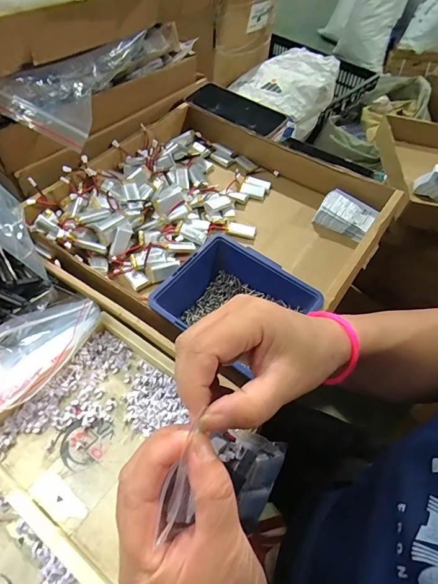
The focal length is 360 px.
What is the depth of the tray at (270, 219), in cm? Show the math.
Edge pixels: (29, 169), (345, 296)
Actual span ≈ 44.6 cm
Span in the image = √((345 - 29)² + (296 - 169)²) = 341 px
Distance from the camera = focal length × actual span / span in the image = 360 × 44.6 / 341 = 47.1 cm
